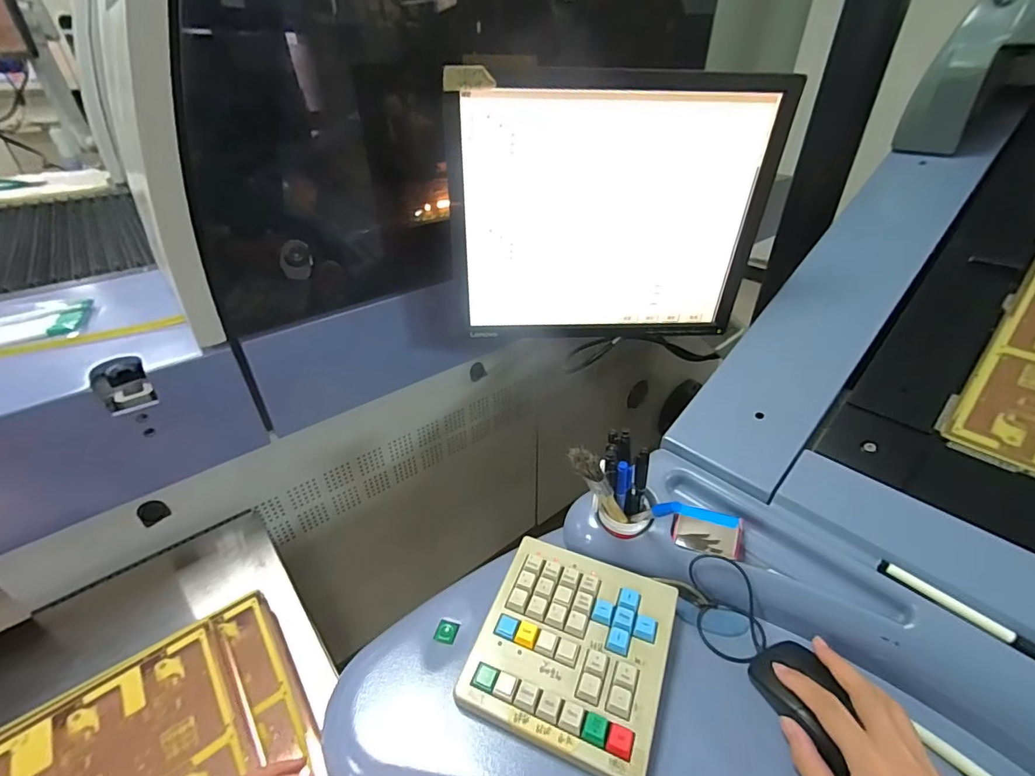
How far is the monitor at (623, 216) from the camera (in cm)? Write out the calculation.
Edge pixels: (442, 107), (797, 107)
Physical size ~ 43.4 cm
Size in pixels = 797 - 442 = 355 px
Focal length ~ 470 px
Depth = focal length * physical size / size in pixels = 470 * 43.4 / 355 = 57.5 cm
